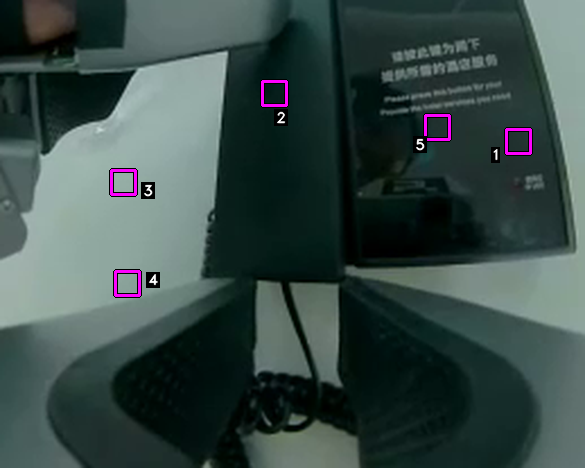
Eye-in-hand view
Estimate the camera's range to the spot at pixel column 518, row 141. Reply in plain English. That's 8.6 centimetres.
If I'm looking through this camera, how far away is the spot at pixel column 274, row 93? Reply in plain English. Roughly 11.5 centimetres from the viewpoint.
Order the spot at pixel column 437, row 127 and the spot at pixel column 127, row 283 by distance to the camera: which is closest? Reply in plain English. The spot at pixel column 437, row 127, by the look of it.
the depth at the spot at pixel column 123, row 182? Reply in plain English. 25.6 centimetres.
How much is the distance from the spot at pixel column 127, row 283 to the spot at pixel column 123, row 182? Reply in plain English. Approximately 8.1 centimetres.
